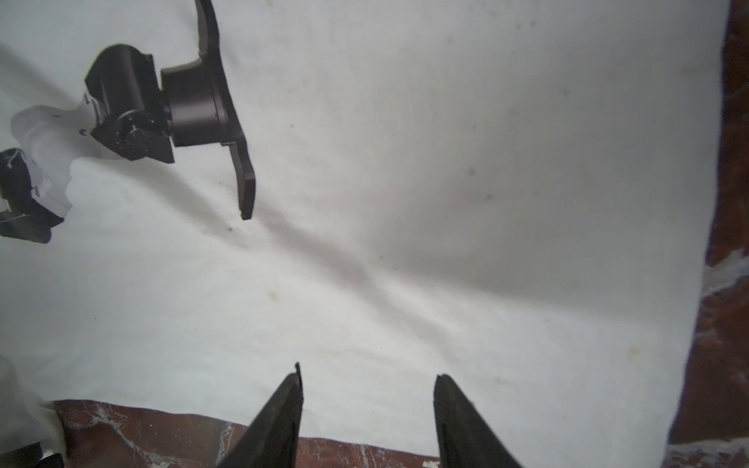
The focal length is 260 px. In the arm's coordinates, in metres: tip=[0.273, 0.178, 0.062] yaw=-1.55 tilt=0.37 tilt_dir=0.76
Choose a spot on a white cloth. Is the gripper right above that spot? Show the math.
White cloth: at (485, 147)
Going straight down, the gripper lands at: (386, 314)
Gap right in the picture ≈ 0.044 m
Gap up in the picture ≈ 0.081 m
Picture right, in the arm's axes = (cos(yaw), sin(yaw)) = (cos(-1.55), sin(-1.55)) = (0.021, -1.000)
Picture up, in the arm's axes = (-sin(yaw), cos(yaw)) = (1.000, 0.021)
Move = gap right * picture right + gap up * picture up = 0.044 * (0.021, -1.000) + 0.081 * (1.000, 0.021) = (0.082, -0.042) m
Goal = tip + move = (0.273, 0.178) + (0.082, -0.042) = (0.355, 0.136) m
Length of the move = sqrt(0.082^2 + (-0.042)^2) = 0.092 m
Lined up (within 0.02 m)? 0.092 >= 0.02, so no
